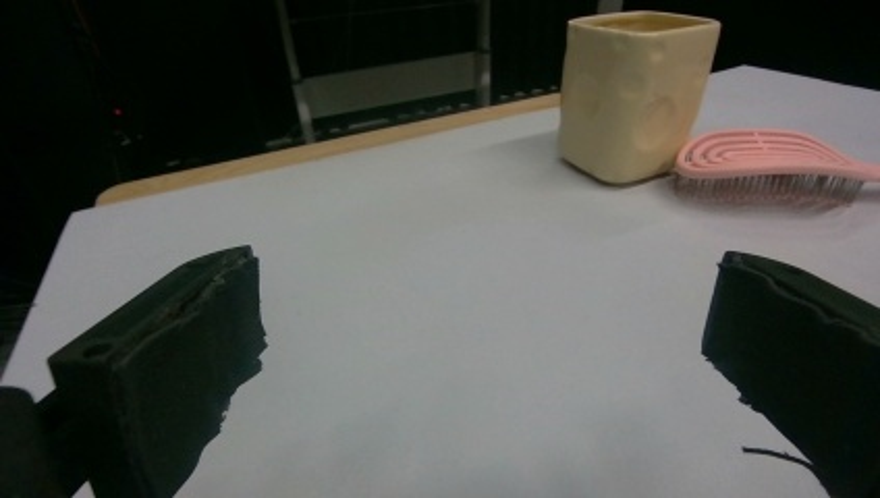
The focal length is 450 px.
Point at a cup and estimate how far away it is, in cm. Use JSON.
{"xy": [640, 52], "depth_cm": 28.9}
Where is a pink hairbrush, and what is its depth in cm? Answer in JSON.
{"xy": [768, 167], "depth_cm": 29.2}
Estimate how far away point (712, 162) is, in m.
0.314
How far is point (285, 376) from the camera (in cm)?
21.2
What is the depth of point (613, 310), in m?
0.238
